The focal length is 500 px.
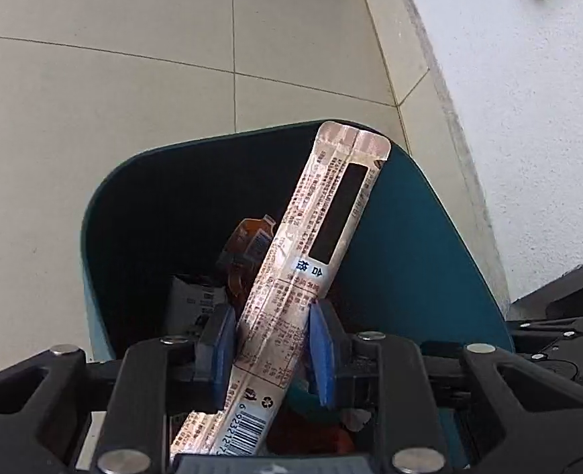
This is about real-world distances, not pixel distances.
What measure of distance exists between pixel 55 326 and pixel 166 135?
29.8 centimetres

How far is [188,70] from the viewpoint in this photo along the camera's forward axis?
0.732 metres

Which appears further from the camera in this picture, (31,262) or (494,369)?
(31,262)

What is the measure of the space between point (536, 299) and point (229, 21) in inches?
25.98

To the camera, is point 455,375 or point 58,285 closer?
point 455,375

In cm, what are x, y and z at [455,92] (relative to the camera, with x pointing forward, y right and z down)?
(77.5, 26.8, -23.1)

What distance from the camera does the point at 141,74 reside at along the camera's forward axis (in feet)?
2.275

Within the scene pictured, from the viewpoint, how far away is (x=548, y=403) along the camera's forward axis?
82mm

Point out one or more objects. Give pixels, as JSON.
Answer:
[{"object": "long pinkish snack wrapper", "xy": [316, 231]}, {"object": "teal trash bin", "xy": [418, 256]}]

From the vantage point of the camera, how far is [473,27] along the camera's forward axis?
0.727 meters

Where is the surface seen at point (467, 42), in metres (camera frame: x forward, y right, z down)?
(0.741, 0.285, -0.309)

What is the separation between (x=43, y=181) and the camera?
0.562 metres

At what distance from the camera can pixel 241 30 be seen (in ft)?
2.691

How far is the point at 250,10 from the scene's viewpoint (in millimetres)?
858

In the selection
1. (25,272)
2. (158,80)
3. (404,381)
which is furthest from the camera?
(158,80)

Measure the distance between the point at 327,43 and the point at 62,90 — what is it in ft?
1.625

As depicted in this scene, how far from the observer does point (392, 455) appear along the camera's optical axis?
0.065 metres

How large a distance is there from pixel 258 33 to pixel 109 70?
286 millimetres
